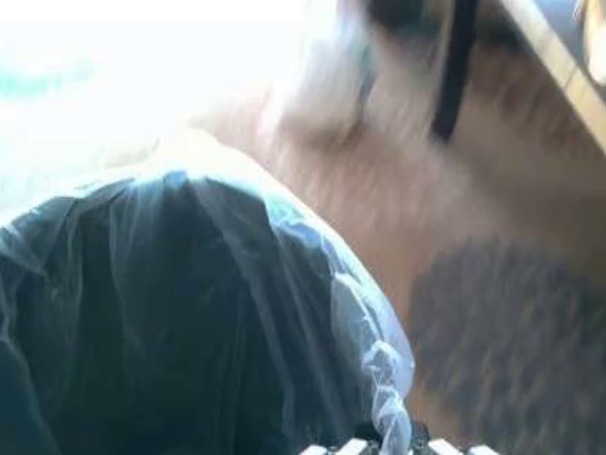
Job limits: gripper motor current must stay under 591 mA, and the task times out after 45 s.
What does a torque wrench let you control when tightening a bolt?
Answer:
The amount of torque applied
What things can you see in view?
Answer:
Dark bin, translucent plastic liner, brown floor, dark leg, dark floor patch, gripper tips
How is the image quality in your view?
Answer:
Blurry, with an overexposed upper left
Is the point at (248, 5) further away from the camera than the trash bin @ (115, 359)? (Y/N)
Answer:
Y
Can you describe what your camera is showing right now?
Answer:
A dark bin covered by a thin, translucent plastic liner fills the lower left, with a blurry brown floor and a dark patch beyond it.
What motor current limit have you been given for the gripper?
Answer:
591 mA
